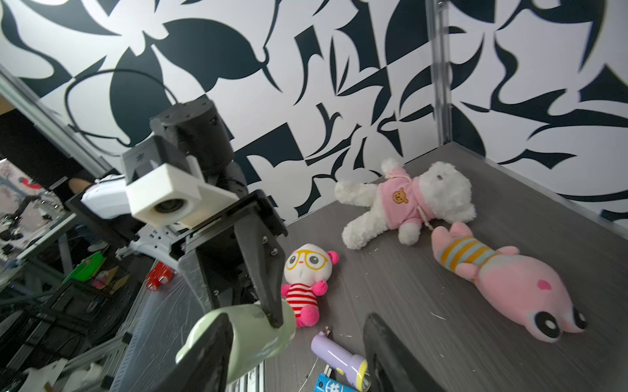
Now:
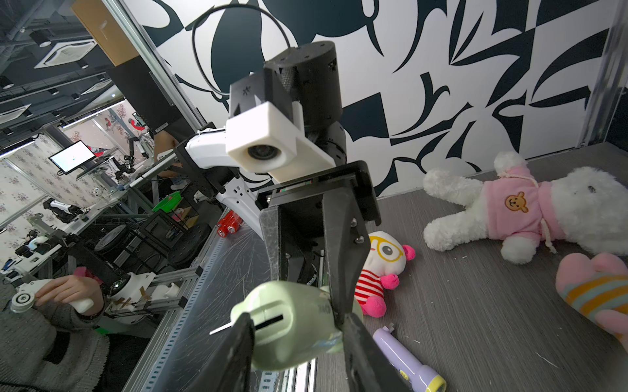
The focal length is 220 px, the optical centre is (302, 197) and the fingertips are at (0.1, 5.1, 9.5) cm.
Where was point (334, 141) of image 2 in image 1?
[233, 178]
